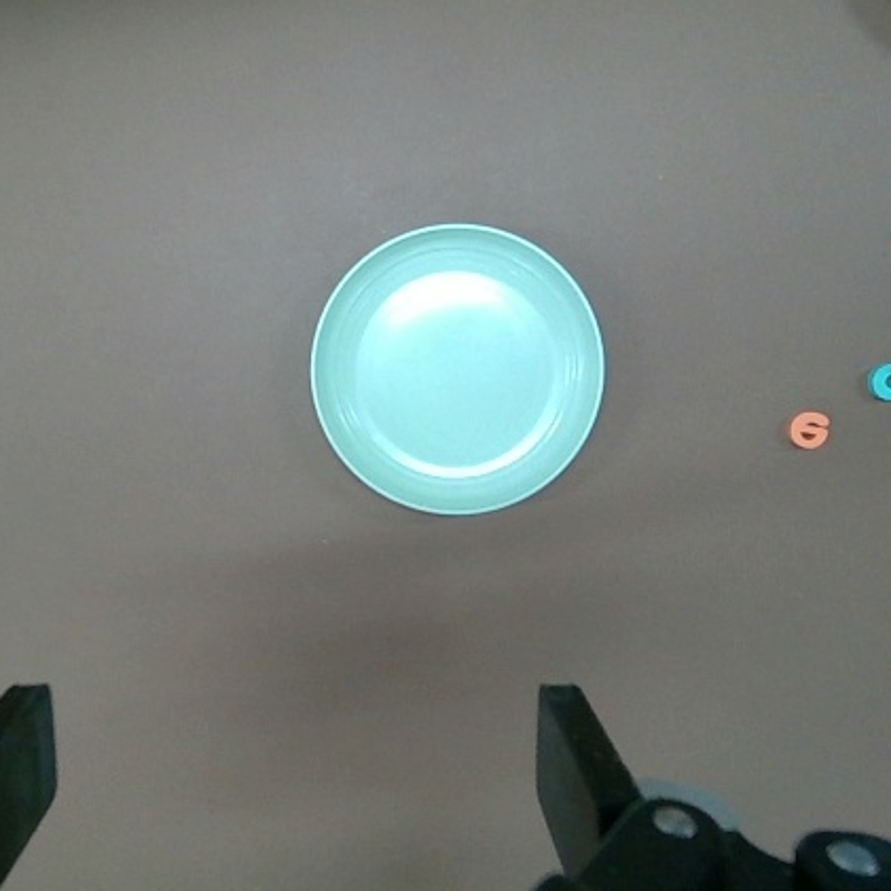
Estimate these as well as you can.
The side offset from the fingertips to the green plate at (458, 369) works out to 8.5 cm right.
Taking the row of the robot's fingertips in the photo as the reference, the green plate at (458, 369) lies above it.
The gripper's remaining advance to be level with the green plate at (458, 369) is 41.1 cm.
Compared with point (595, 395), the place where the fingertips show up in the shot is lower.
